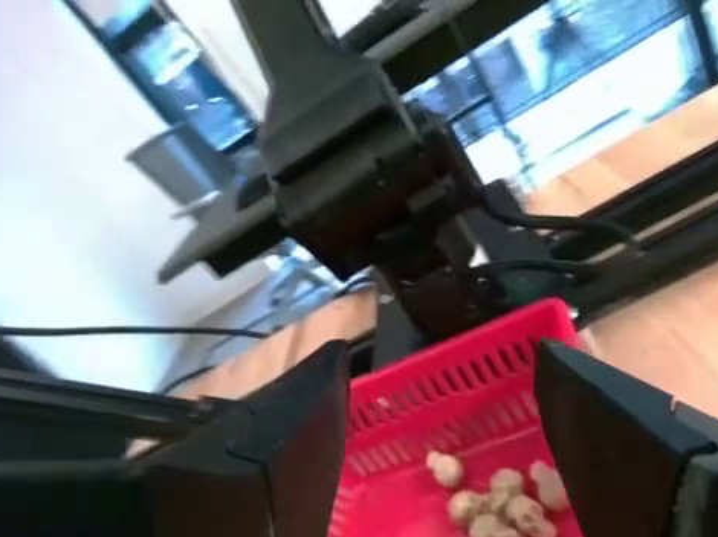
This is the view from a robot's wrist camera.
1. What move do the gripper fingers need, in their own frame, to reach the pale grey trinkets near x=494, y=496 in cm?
Right: 2.7 centimeters, then down: 10.3 centimeters, then forward: 6.3 centimeters
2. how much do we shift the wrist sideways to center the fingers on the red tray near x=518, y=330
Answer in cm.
Right: 3.8 centimeters
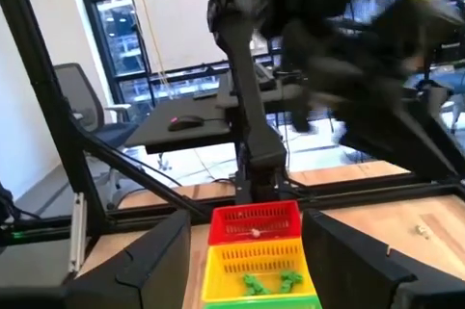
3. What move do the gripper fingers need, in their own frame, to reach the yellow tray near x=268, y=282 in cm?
Right: 6.1 centimeters, then down: 27.4 centimeters, then forward: 28.6 centimeters
